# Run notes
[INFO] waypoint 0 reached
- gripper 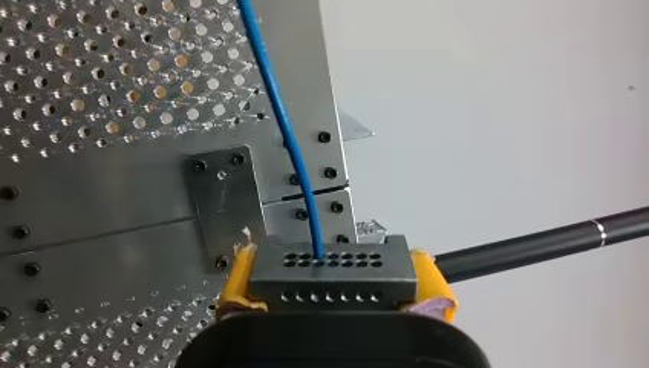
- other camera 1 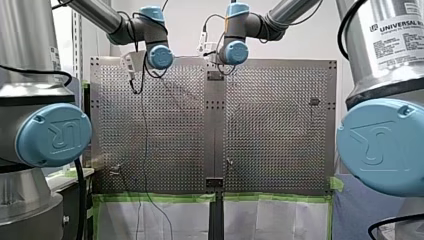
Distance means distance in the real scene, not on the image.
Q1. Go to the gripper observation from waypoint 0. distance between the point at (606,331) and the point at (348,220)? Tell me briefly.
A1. It's about 32.3 centimetres.

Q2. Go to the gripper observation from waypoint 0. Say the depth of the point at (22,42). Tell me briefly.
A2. 32.9 centimetres, roughly.

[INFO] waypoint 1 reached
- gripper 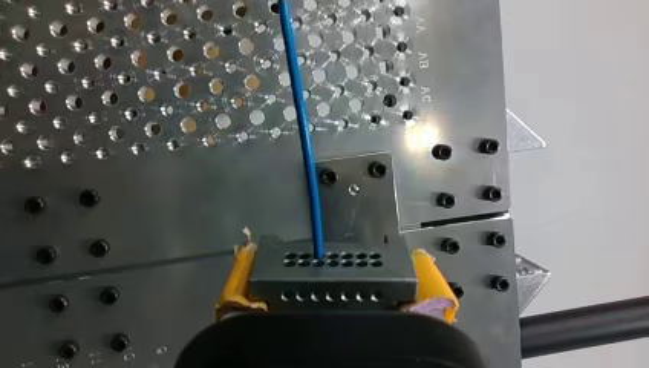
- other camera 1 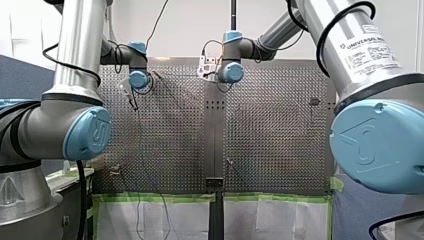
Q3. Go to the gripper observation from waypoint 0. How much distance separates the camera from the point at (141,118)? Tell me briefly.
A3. 35.2 centimetres from the camera.

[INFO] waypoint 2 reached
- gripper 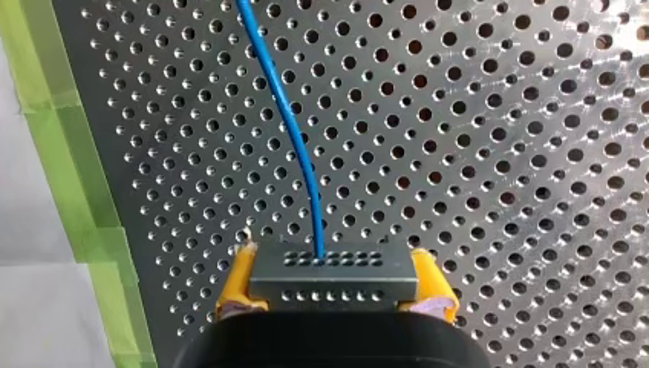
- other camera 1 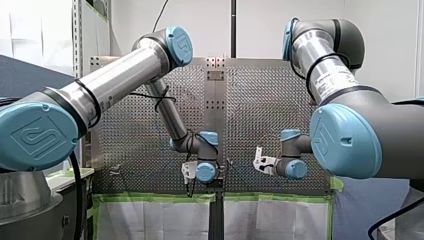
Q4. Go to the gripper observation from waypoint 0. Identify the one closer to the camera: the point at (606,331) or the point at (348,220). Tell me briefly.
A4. The nearer one is the point at (348,220).

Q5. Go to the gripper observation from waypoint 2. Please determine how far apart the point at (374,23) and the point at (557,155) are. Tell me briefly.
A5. Roughly 13.5 centimetres.

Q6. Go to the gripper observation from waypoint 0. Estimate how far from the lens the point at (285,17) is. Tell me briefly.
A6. It's roughly 35.8 centimetres from the lens.

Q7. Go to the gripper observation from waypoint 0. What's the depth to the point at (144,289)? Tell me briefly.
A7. The depth is 37.3 centimetres.

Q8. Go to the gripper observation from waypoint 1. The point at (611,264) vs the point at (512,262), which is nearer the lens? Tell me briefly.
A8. The point at (512,262) is nearer.

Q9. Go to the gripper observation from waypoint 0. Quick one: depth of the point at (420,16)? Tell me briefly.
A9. 40.3 centimetres, roughly.

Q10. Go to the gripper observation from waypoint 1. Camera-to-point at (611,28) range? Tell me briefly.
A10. The camera is 31.3 centimetres from the point at (611,28).

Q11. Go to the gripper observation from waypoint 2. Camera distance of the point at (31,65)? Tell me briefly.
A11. The camera is 33.3 centimetres from the point at (31,65).

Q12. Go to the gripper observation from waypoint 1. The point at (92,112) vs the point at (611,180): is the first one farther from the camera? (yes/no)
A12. No

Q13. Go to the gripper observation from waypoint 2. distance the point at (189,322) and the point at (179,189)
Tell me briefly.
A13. That's roughly 10.6 centimetres.

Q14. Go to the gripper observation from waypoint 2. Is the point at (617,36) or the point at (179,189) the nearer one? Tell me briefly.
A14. That would be the point at (617,36).

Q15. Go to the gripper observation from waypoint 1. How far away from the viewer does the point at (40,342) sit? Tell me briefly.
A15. Maybe 27.9 centimetres.

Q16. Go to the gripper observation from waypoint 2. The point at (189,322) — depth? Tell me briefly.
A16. 36.1 centimetres or so.

